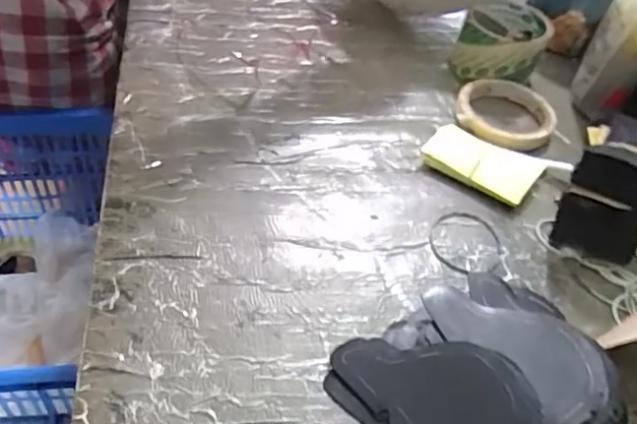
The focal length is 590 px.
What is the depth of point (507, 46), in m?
0.595
